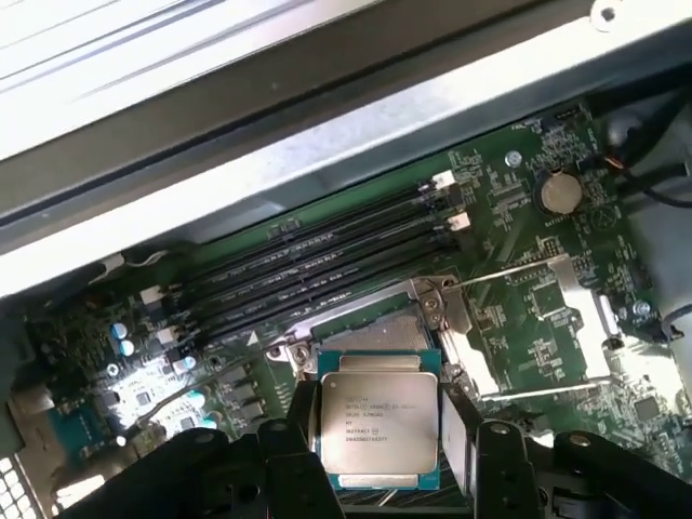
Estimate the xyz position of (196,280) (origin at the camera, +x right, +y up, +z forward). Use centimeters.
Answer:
(-7.5, -0.8, 21.4)

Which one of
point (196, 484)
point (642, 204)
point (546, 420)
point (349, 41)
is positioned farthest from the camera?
point (642, 204)

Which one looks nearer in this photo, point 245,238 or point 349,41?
point 349,41

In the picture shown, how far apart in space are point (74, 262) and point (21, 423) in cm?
18.4

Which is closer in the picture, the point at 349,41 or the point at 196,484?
the point at 349,41

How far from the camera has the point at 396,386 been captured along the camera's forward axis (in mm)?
154

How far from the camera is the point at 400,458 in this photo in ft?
0.505

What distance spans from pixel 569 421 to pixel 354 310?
0.416 feet

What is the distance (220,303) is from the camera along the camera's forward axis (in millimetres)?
215

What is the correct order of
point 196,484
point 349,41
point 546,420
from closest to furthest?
point 349,41 → point 196,484 → point 546,420

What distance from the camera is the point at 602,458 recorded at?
9.8cm

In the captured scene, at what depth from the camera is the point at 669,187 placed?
0.738ft

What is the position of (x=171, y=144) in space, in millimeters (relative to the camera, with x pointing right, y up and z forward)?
(-26, 18, 62)

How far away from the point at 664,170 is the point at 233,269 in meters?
0.232

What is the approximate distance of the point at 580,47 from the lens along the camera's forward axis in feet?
0.202

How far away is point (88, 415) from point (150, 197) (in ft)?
0.685

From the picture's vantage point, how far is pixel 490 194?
21.1cm

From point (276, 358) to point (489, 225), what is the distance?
0.415 feet

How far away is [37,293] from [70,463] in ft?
0.348

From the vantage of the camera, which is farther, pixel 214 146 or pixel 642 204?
pixel 642 204

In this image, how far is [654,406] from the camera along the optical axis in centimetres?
22.0

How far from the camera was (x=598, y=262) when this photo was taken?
21.4cm

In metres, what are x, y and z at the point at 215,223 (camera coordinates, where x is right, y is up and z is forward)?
(-0.062, 0.019, 0.200)
